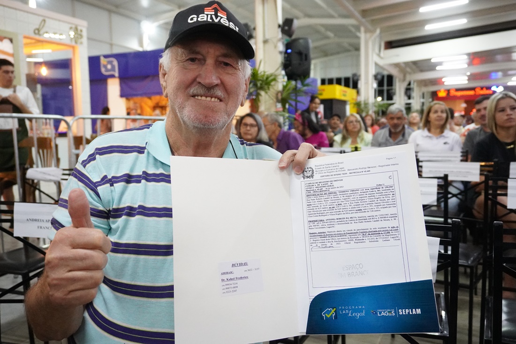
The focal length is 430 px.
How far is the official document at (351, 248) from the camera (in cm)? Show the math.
Opposite edges: (307, 163), (306, 330)
Real size: about 29.0 cm
Apparent size = sqrt((307 - 306)^2 + (330 - 163)^2) = 167 px
Distance from the camera = focal length * real size / apparent size = 430 * 29.0 / 167 = 74.7 cm
